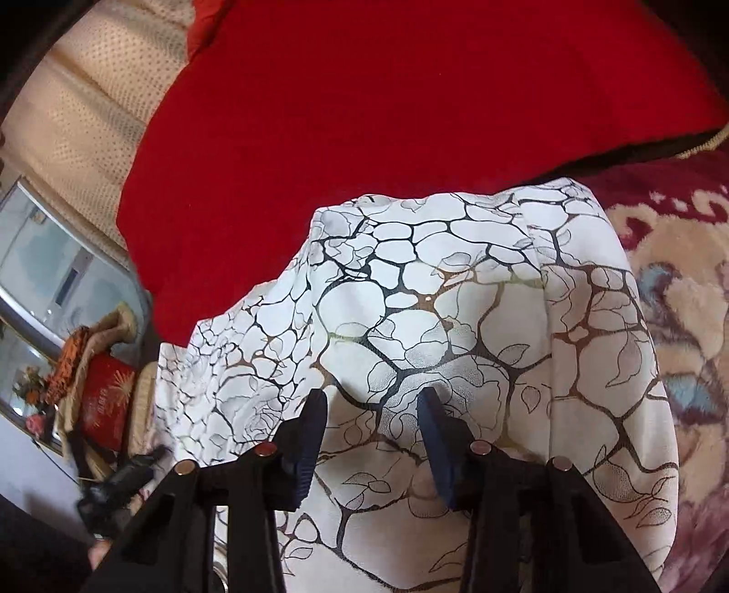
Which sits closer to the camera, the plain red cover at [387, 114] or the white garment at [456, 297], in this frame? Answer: the white garment
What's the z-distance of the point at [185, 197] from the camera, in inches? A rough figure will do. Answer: 16 in
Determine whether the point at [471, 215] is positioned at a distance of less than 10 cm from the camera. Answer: no
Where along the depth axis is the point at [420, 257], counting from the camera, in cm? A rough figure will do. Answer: 15 cm
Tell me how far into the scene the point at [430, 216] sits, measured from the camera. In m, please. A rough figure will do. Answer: 0.16 m
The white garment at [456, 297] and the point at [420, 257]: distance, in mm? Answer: 33 mm
